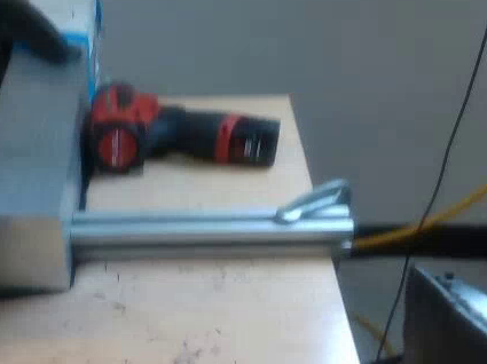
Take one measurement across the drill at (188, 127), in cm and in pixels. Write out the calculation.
Actual size ≈ 19.0 cm
Edges: (86, 127), (279, 127)
Size in the image = 279 - 86 = 193 px
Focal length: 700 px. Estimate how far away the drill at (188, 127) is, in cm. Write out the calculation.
Distance from the camera = focal length · actual size / size in the image = 700 · 19.0 / 193 = 68.9 cm
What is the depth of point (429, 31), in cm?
117.5
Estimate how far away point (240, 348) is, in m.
0.535
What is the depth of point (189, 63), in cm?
121.1
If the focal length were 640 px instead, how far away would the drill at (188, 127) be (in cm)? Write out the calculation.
Distance from the camera = focal length · actual size / size in the image = 640 · 19.0 / 193 = 63.0 cm
